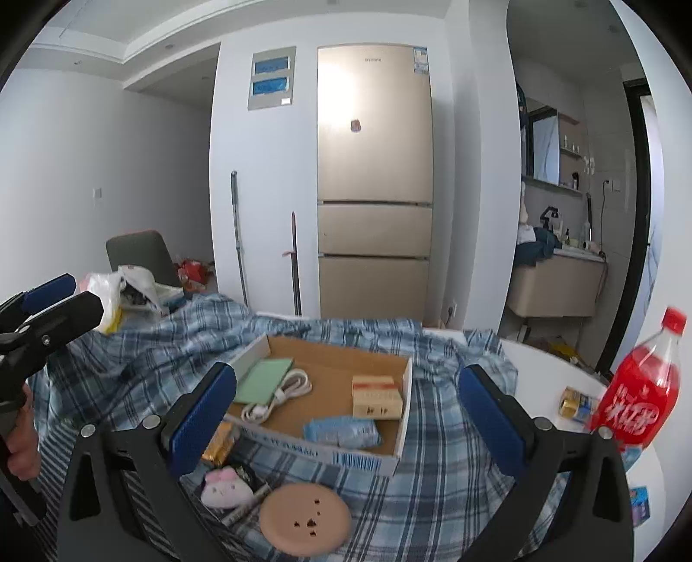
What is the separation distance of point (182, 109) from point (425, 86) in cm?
313.0

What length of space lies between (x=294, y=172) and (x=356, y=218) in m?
0.719

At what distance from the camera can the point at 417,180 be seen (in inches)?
42.26

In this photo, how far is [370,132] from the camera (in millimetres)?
1022

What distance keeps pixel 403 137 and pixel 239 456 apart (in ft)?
3.973

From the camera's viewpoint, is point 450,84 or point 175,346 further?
point 450,84

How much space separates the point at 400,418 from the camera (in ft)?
0.905

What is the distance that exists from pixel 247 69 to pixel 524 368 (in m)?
2.237

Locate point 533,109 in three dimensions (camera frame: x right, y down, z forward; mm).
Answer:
(1583, -1508, 1414)

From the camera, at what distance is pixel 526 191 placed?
1425mm

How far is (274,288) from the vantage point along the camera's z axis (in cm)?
188.4

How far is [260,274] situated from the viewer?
185.9 centimetres

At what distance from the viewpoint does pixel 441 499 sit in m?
0.189

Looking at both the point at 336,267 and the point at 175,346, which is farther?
the point at 336,267

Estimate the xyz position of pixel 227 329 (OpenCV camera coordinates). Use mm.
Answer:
(-242, 84, 507)

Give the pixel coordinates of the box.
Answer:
(400, 426)

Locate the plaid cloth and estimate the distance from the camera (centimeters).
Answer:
(437, 415), 30.8 centimeters

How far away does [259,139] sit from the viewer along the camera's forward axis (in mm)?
1535
